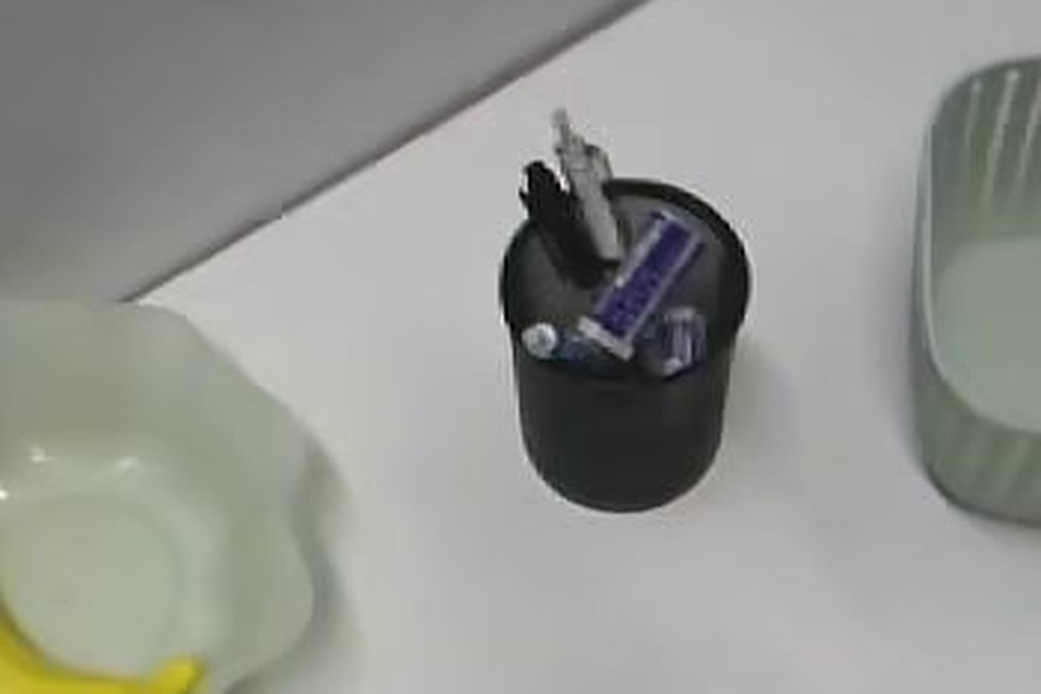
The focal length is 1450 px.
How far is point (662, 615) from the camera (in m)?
0.547
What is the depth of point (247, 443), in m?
0.550
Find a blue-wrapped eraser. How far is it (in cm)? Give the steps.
Location: (662, 253)
Endpoints: (601, 346), (680, 221)
Size in pixels = sqrt((680 - 601)^2 + (346 - 221)^2) = 148 px
Physical size: about 5.3 cm
Depth = focal length * physical size / size in pixels = 1450 * 5.3 / 148 = 51.9 cm
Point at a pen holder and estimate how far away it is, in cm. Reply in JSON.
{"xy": [618, 440], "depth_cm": 50.8}
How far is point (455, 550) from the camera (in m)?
0.571
